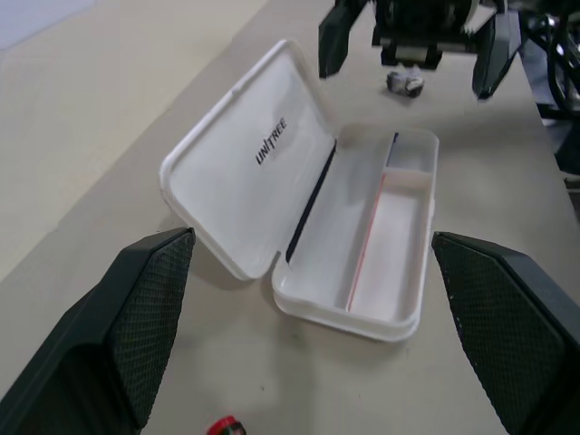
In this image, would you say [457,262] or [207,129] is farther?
[207,129]

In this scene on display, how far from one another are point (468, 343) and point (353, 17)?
21.3 centimetres

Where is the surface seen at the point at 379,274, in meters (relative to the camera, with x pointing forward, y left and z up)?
(0.224, -0.056, -0.035)

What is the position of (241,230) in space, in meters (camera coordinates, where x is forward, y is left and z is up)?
(0.215, 0.029, -0.007)

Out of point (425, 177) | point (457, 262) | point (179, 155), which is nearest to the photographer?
point (457, 262)

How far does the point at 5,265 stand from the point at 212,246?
18.8cm

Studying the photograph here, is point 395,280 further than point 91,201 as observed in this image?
No

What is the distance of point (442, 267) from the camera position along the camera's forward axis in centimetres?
10.0

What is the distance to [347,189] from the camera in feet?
0.90

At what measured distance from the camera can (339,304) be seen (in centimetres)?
21.4

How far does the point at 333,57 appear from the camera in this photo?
8.36 inches

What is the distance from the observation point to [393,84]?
35.8 cm

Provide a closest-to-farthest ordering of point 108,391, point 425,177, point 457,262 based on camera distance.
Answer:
point 108,391
point 457,262
point 425,177

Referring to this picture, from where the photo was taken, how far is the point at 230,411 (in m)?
0.18

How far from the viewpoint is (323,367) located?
193 millimetres

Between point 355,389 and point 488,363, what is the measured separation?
122mm

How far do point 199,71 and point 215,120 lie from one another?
282 millimetres

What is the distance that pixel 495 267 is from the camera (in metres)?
0.07

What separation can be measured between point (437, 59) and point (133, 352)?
0.824 ft

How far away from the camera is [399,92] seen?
0.36 m

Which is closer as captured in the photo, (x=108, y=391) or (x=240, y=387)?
(x=108, y=391)

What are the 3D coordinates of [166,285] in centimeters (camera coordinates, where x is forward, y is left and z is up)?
(8.1, 2.8, -1.5)

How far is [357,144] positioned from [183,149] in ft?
0.56
